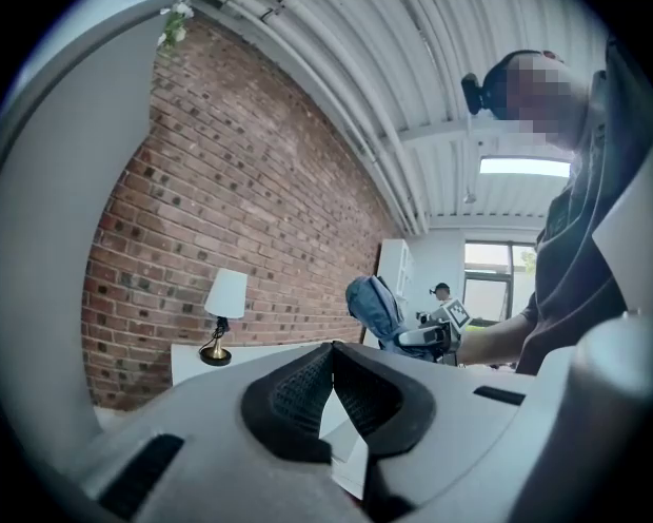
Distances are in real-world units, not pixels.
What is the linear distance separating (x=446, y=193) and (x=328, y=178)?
206.4 cm

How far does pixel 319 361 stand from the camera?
0.09m

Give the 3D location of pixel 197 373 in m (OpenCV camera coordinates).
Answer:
(-0.440, 0.381, 0.385)

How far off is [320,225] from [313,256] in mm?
239

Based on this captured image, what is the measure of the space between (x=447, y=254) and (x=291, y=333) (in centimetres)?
282.2

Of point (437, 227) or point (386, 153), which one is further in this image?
point (437, 227)

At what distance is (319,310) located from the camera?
117.8cm

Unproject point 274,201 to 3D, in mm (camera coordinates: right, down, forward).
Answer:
(-291, -334, 840)

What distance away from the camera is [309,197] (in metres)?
1.03

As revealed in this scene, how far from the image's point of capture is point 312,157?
102.4 cm

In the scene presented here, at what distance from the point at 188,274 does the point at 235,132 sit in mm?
720

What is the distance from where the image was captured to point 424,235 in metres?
2.71

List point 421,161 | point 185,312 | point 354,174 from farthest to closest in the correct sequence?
point 421,161
point 354,174
point 185,312

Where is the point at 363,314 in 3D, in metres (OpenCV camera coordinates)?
(0.076, 0.108, 0.309)

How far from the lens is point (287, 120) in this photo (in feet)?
2.72

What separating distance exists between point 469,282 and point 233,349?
3.48 m

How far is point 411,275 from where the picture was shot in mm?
2245

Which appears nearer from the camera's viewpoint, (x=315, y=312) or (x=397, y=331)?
(x=397, y=331)

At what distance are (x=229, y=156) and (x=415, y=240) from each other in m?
3.06

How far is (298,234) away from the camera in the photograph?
3.249ft

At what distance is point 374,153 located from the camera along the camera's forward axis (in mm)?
1402

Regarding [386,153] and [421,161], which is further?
[421,161]

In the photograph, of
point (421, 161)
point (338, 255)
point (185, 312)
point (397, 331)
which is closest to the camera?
point (397, 331)
